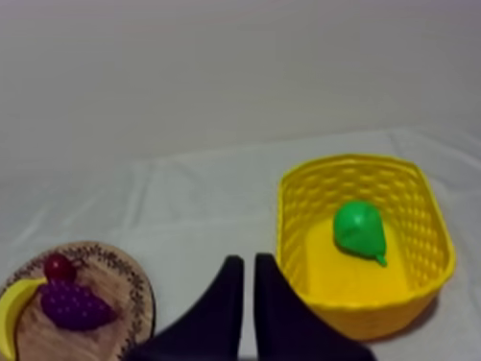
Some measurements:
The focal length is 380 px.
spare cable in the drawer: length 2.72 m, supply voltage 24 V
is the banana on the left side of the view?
Yes, it's at the far left.
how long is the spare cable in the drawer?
The spare cable is 2.72 m long.
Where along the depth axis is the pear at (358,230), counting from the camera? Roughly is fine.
Relative to the camera, the pear at (358,230) sits at a depth of 44 centimeters.
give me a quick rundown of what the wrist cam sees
A yellow basket on the right holds a green pear-shaped toy. On the left, a round brown board or plate carries a yellow banana, a purple bunch of grapes and a small dark red fruit. The dark gripper fingers show at the bottom, and everything sits on a pale cloth in front of a plain wall.
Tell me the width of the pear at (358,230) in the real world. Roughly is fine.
To grasp the pear at (358,230), the gripper must open about 6 centimeters.
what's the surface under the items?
a pale, whitish cloth-like covering
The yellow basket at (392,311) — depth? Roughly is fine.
The yellow basket at (392,311) sits 31 centimeters from the camera.
